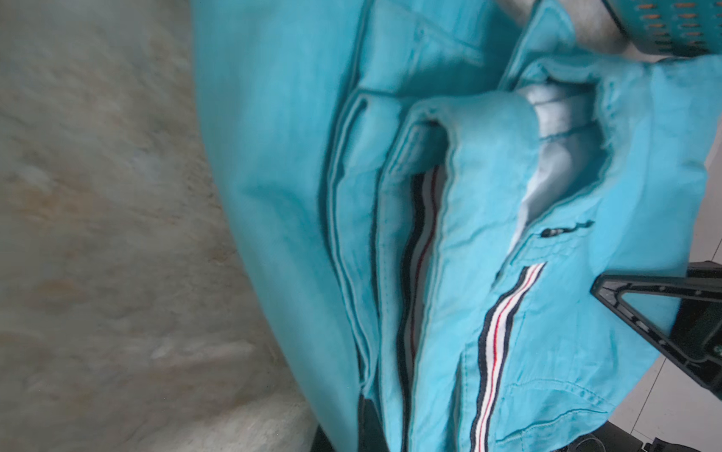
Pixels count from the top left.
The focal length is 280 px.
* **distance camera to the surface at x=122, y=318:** 0.070 meters
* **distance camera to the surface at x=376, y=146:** 0.069 meters
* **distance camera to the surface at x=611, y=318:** 0.178 meters
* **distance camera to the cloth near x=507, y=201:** 0.077 meters
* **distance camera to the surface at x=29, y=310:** 0.060 meters
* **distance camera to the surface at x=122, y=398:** 0.074 meters
